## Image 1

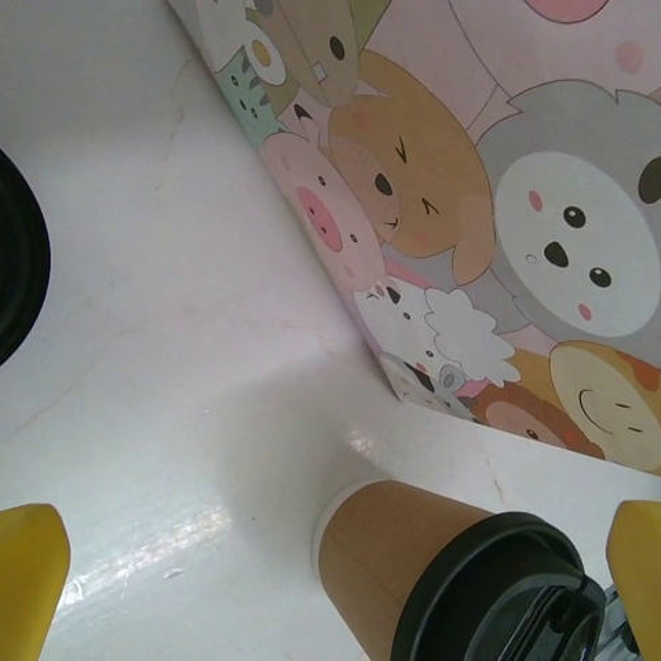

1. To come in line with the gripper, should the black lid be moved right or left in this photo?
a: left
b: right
a
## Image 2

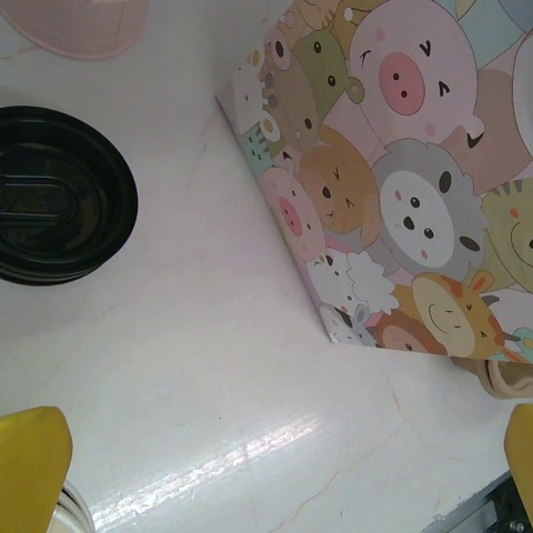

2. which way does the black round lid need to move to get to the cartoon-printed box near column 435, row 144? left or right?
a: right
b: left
a
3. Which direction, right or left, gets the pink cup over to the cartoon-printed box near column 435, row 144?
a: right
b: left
a
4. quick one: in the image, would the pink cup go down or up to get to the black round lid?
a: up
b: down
b
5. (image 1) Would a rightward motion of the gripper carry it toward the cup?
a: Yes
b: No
a
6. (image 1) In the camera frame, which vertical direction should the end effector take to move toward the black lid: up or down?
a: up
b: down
b
